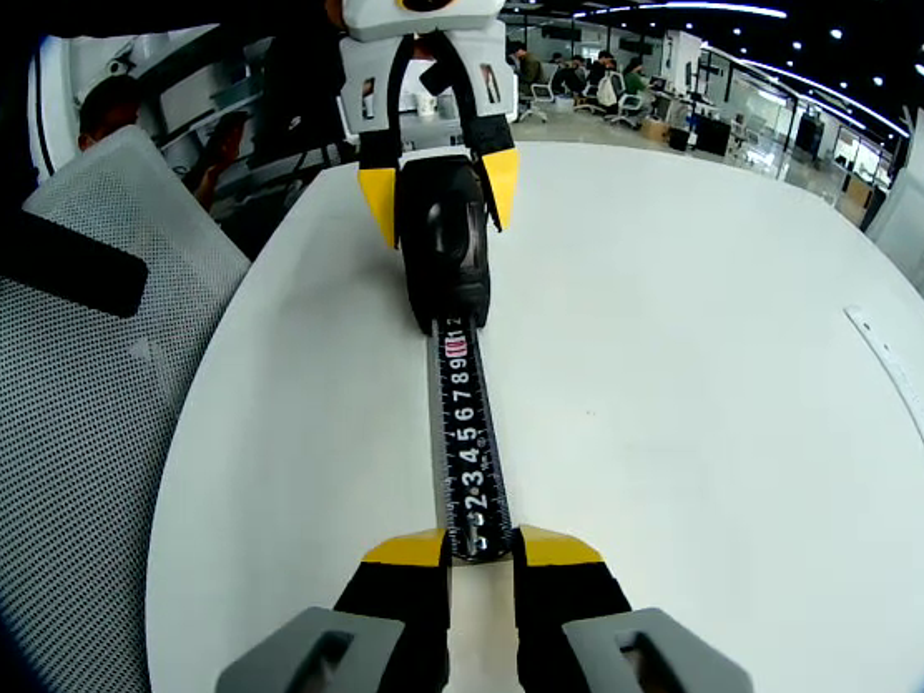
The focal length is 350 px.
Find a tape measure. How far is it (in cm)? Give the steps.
Location: (472, 484)
Opposite edges: (439, 444), (495, 434)
Apparent span = √((495 - 439)² + (444 - 434)²) = 57 px
True span ≈ 2.3 cm
Depth = focal length · true span / apparent span = 350 · 2.3 / 57 = 14.1 cm
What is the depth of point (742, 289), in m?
0.221
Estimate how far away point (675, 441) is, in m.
0.146
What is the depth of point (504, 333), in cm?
19.6
